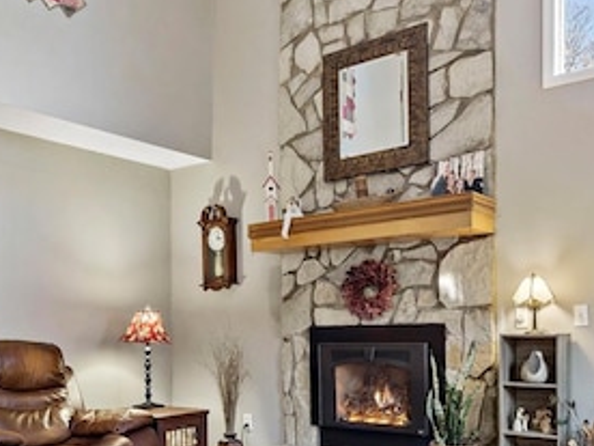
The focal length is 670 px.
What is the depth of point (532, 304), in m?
3.680
